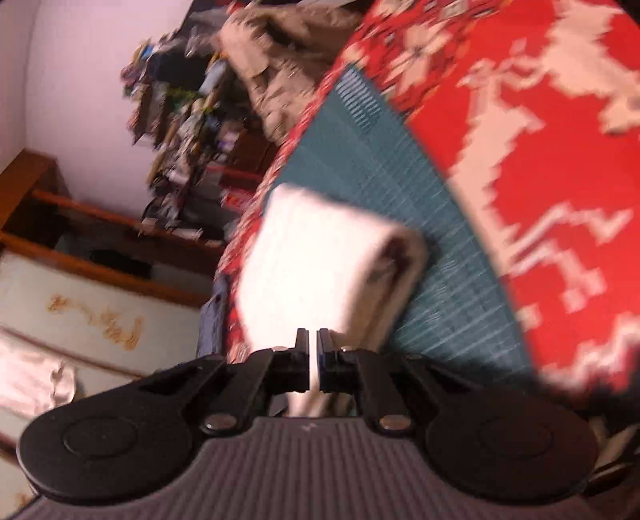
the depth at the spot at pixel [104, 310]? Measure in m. The photo places the spot at pixel [104, 310] at a depth of 1.71 m.
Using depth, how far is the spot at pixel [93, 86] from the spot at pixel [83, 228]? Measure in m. Taking depth into account, the spot at pixel [93, 86] and the spot at pixel [83, 228] are 1.45 m apart.
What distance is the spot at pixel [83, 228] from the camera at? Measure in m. The camera's distance to the spot at pixel [83, 228] comes out to 2.37 m.
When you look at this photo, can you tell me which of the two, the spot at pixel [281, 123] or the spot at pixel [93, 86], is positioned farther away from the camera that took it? Between the spot at pixel [281, 123] and the spot at pixel [93, 86], the greater distance from the camera belongs to the spot at pixel [93, 86].
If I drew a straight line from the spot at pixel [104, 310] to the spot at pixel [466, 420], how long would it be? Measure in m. Between the spot at pixel [104, 310] and the spot at pixel [466, 420], the distance is 2.24 m.
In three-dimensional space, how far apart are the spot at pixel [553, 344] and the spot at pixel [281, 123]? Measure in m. The actual distance between the spot at pixel [553, 344] and the spot at pixel [281, 123] is close to 1.16 m.
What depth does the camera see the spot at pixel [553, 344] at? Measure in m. The camera's distance to the spot at pixel [553, 344] comes out to 0.10 m.
